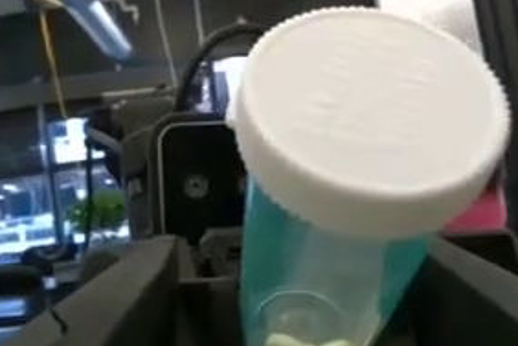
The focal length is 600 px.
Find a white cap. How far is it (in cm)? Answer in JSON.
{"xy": [368, 109], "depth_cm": 5.1}
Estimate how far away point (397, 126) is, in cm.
5.0
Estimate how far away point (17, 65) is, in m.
4.501
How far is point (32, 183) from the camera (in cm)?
435.4
